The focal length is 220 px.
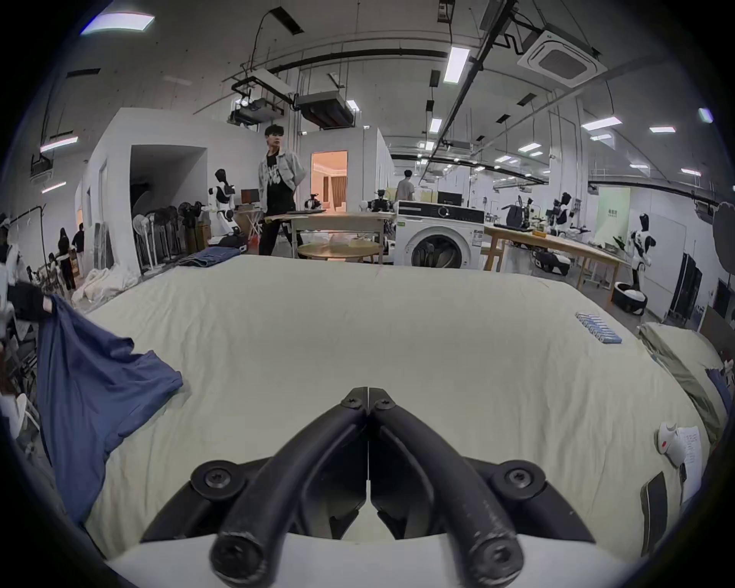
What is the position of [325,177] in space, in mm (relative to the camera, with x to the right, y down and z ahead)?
(-1285, -3565, 6003)

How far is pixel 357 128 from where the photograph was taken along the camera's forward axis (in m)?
5.090

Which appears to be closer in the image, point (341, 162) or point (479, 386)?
point (479, 386)

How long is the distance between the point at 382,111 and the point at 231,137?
5.759 meters

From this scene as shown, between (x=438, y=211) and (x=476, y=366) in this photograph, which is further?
(x=438, y=211)

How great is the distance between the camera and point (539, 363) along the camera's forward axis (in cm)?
34.3

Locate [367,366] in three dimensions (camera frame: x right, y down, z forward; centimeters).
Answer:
(0.0, 12.5, 36.5)

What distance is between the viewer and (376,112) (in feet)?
21.437

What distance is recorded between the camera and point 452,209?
49.66 inches

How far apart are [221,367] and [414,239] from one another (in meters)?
1.305

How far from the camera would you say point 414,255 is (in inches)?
56.97

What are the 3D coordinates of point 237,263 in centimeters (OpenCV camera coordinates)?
(-59.4, -13.7, 87.4)

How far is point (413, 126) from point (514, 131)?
3.884 m

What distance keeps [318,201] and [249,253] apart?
1.564 metres

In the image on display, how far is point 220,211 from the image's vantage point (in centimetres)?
303.5

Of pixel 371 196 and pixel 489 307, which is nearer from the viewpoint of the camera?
pixel 489 307

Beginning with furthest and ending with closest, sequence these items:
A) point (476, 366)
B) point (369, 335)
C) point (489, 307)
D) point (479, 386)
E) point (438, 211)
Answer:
point (438, 211), point (489, 307), point (369, 335), point (476, 366), point (479, 386)

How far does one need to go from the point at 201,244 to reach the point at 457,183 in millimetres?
8159

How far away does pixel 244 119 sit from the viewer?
13.018ft

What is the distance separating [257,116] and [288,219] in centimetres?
526.2

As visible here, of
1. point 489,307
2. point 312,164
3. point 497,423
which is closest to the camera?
point 497,423

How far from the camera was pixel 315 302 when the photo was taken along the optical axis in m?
0.578

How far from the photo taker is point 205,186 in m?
3.556
